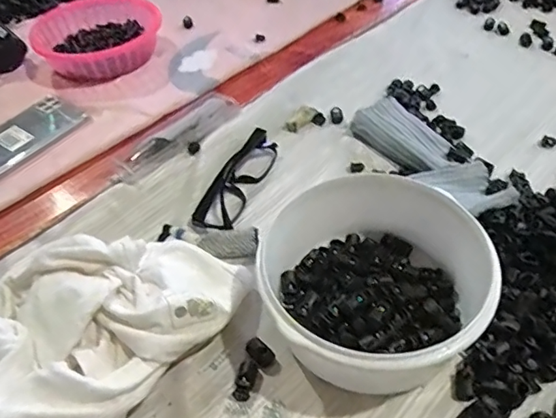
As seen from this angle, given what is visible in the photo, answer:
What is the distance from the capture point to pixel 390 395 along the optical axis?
354 millimetres

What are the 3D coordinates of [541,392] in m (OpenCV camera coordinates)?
(0.182, 0.127, 0.347)

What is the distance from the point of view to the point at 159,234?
0.48 metres

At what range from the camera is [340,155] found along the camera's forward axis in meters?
0.54

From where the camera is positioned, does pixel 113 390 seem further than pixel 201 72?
No

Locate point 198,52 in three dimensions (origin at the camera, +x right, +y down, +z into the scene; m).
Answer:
(-0.115, -0.225, 0.724)

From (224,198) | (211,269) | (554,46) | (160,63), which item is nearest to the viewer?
(211,269)

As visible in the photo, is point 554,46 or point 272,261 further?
point 554,46

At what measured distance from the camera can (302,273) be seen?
0.42m

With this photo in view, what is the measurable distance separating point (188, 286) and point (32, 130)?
339mm

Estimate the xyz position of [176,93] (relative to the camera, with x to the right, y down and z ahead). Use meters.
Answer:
(-0.131, -0.149, 0.649)

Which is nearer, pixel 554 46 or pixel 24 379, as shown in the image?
pixel 24 379

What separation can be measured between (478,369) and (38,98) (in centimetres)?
60.6

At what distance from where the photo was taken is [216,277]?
0.40 meters

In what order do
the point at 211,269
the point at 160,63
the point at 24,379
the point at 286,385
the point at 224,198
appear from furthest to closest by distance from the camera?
1. the point at 160,63
2. the point at 224,198
3. the point at 211,269
4. the point at 286,385
5. the point at 24,379

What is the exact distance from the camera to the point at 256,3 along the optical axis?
79.3 centimetres

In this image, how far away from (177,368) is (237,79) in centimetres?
40.4

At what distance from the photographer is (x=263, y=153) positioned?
21.08 inches

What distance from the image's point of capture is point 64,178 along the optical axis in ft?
1.82

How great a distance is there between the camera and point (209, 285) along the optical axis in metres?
0.40

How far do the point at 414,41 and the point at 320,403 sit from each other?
51.1cm

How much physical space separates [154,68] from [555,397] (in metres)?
0.61

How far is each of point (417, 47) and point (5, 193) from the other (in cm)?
53.4
